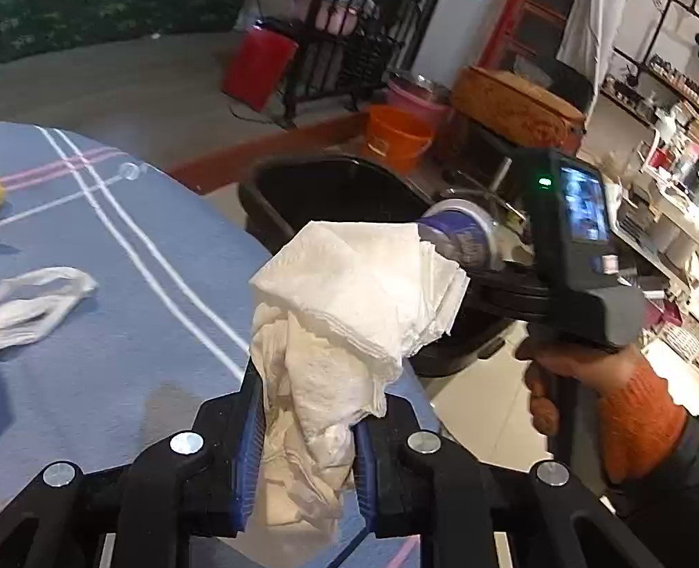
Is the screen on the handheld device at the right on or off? The screen is on.
depth check: the surface at (588, 300) vs the crumpled white tissue at (347, 317), which is farther The surface at (588, 300)
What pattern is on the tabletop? It has white and pink stripes on a blue background.
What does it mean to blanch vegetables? Boil briefly, then chill in ice water
Which is the closer of the two, the blue-clothed table at (84, 366) or the cup at (464, 234)? The blue-clothed table
i need the depth for the orange cuff at (609, 404)
Use centimetres. Roughly is fine. 20 cm
Report the depth value at the surface at (315, 160). Use centimetres. Roughly is fine. 47 cm
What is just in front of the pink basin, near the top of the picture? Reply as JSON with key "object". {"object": "orange bucket"}
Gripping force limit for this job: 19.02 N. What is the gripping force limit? The gripping force limit is 19.02 N.
